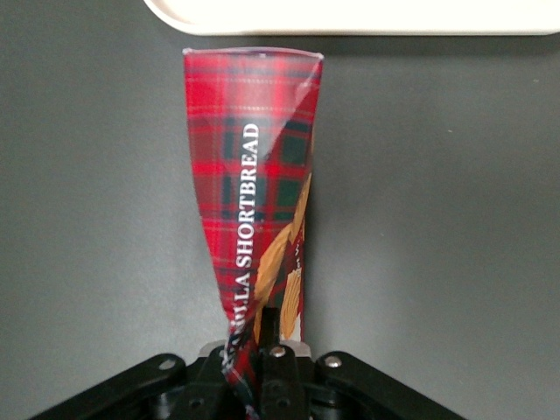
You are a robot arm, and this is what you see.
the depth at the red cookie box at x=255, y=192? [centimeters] 9.3 centimeters
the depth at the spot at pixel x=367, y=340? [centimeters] 22.3 centimeters
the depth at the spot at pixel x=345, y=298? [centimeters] 21.9 centimeters
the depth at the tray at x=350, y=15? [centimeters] 19.4 centimeters
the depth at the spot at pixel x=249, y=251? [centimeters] 9.5 centimeters
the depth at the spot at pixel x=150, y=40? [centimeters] 19.7 centimeters
